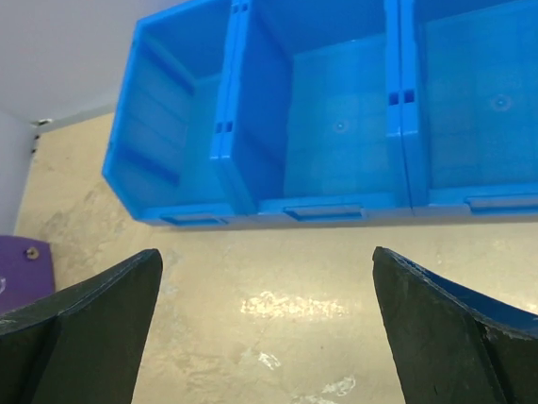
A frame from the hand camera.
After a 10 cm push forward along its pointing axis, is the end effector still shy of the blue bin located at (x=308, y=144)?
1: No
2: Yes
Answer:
2
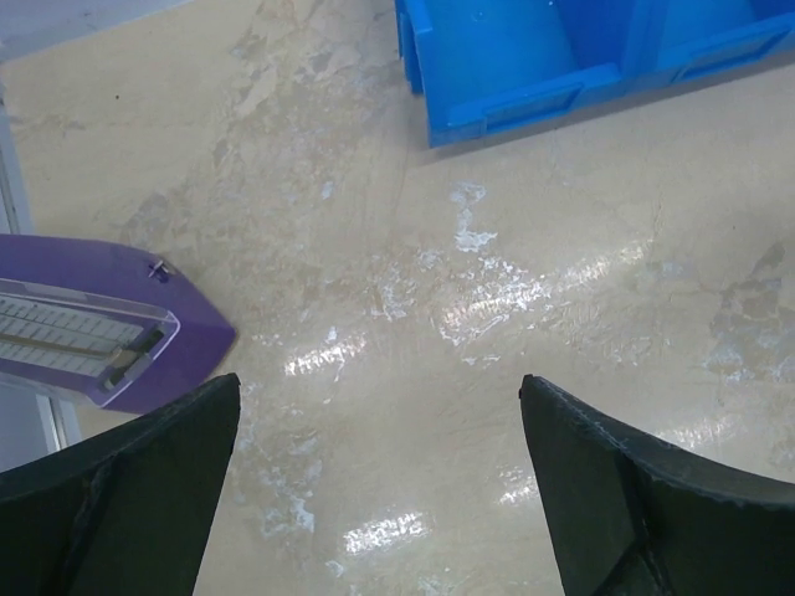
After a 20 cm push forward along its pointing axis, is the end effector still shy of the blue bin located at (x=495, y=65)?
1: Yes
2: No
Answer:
1
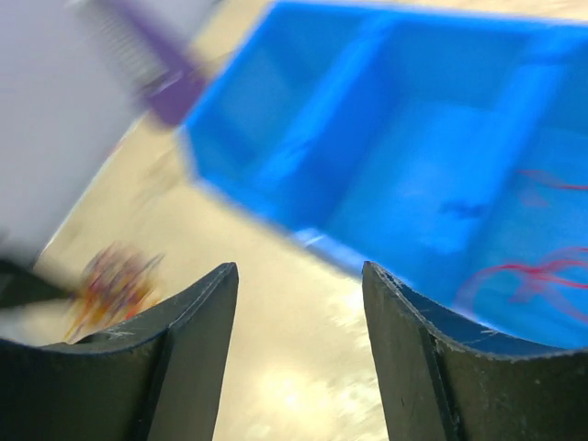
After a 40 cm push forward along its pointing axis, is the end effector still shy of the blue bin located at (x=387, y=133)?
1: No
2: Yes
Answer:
1
